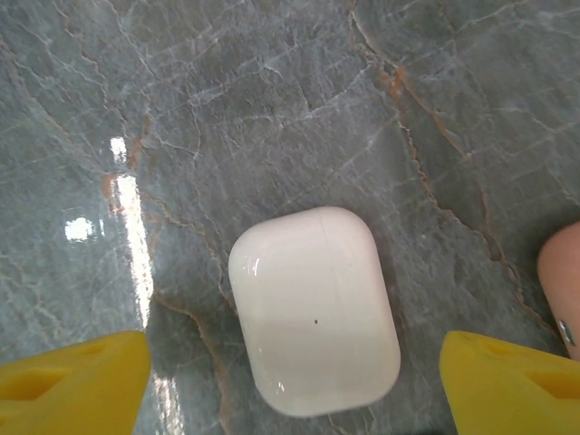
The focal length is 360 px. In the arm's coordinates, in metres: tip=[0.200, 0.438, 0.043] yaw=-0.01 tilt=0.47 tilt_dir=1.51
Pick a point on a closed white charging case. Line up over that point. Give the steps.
Closed white charging case: at (313, 308)
Going straight down, the gripper lands at: (294, 339)
Error right in the picture: about 0.005 m
Error up in the picture: about 0.009 m
Picture right, in the arm's axes = (cos(yaw), sin(yaw)) = (cos(-0.01), sin(-0.01)) = (1.000, -0.010)
Picture up, in the arm's axes = (-sin(yaw), cos(yaw)) = (0.010, 1.000)
Move = error right * picture right + error up * picture up = 0.005 * (1.000, -0.010) + 0.009 * (0.010, 1.000) = (0.005, 0.009) m
Target = tip + move = (0.200, 0.438) + (0.005, 0.009) = (0.205, 0.447) m
Distance to move = sqrt(0.005^2 + 0.009^2) = 0.010 m
Lined up to begin with (within 0.02 m)? 0.010 < 0.02, so yes
